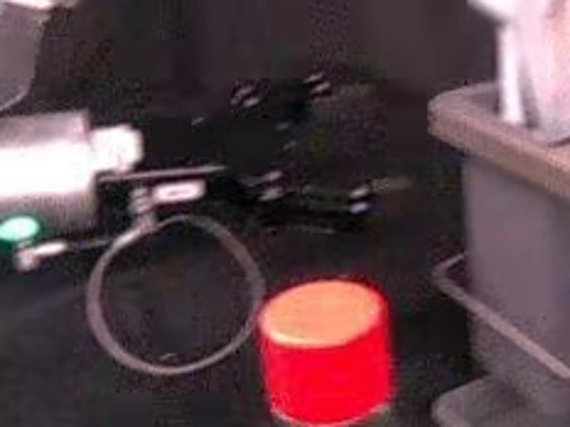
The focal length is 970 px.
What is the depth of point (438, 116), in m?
0.389
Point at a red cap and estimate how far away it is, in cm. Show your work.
Position in the image: (325, 349)
Endpoints: (319, 284), (331, 426)
Size in the image = sqrt((331 - 319)**2 + (426 - 284)**2) = 143 px
Real size ~ 3.3 cm
Depth = focal length * real size / size in the image = 970 * 3.3 / 143 = 22.4 cm
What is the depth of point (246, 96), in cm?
51.3
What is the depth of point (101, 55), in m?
0.894
